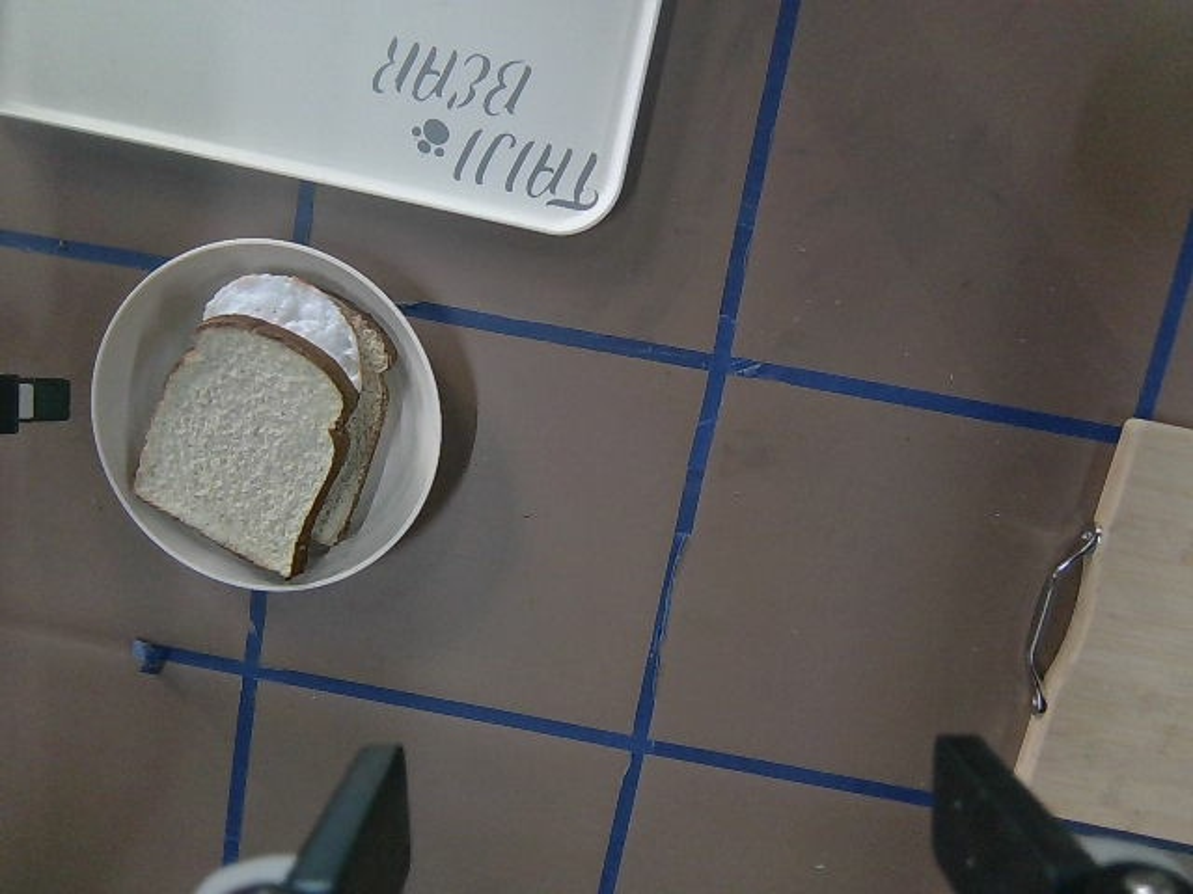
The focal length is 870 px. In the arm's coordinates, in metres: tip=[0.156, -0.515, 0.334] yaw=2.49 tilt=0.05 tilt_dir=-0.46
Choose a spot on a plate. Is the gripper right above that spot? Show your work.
Plate: pixel (401, 403)
Spot straight below the gripper: (653, 474)
Offset right in the image ≈ -0.145 m
Offset up in the image ≈ 0.044 m
Image right, in the arm's axes = (cos(yaw), sin(yaw)) = (cos(2.49), sin(2.49)) = (-0.795, 0.606)
Image up, in the arm's axes = (-sin(yaw), cos(yaw)) = (-0.606, -0.795)
Move = offset right · image right + offset up · image up = -0.145 · (-0.795, 0.606) + 0.044 · (-0.606, -0.795) = (0.089, -0.123) m
Target = tip + move = (0.156, -0.515) + (0.089, -0.123) = (0.245, -0.638) m
Length of the move = √(0.089² + (-0.123)²) = 0.152 m
Lined up (within 0.02 m)? 0.152 ≥ 0.02, so no
